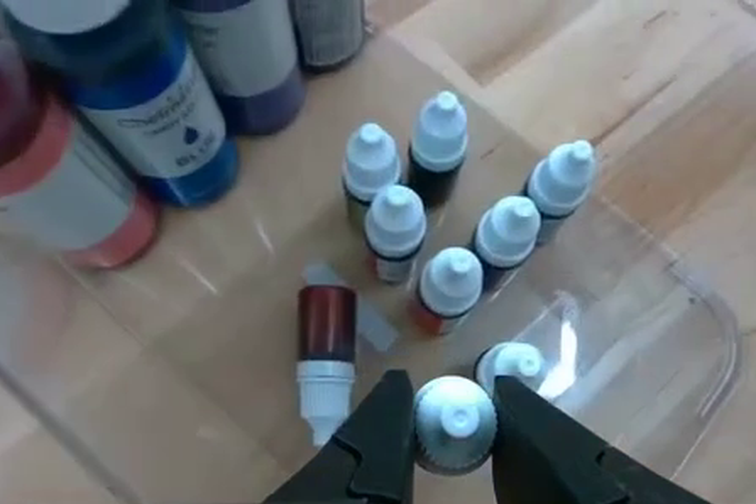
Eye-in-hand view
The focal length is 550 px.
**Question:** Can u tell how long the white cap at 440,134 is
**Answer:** 1 inch

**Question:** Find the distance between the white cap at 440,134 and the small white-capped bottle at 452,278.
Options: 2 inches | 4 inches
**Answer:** 2 inches

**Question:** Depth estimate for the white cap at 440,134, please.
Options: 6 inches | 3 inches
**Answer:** 6 inches

